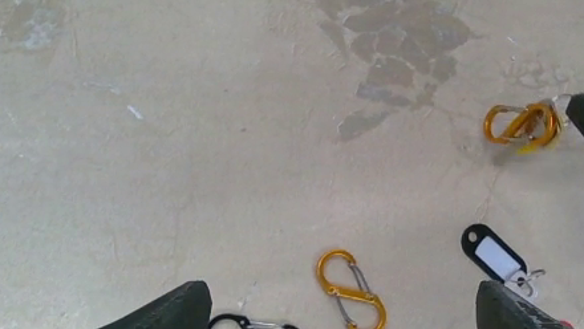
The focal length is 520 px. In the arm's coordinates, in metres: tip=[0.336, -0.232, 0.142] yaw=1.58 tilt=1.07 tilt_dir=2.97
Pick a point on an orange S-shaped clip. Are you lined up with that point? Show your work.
Orange S-shaped clip: pixel (365, 295)
Spot straight below the gripper: (275, 304)
Error right in the image ≈ 0.047 m
Error up in the image ≈ 0.005 m
Image right, in the arm's axes = (cos(yaw), sin(yaw)) = (cos(1.58), sin(1.58)) = (-0.009, 1.000)
Image up, in the arm's axes = (-sin(yaw), cos(yaw)) = (-1.000, -0.009)
Move = error right × image right + error up × image up = 0.047 × (-0.009, 1.000) + 0.005 × (-1.000, -0.009) = (-0.005, 0.047) m
New position = tip + move = (0.336, -0.232) + (-0.005, 0.047) = (0.331, -0.185) m
Distance to move = √((-0.005)² + 0.047²) = 0.047 m
Lined up (within 0.02 m)? 0.047 ≥ 0.02, so no
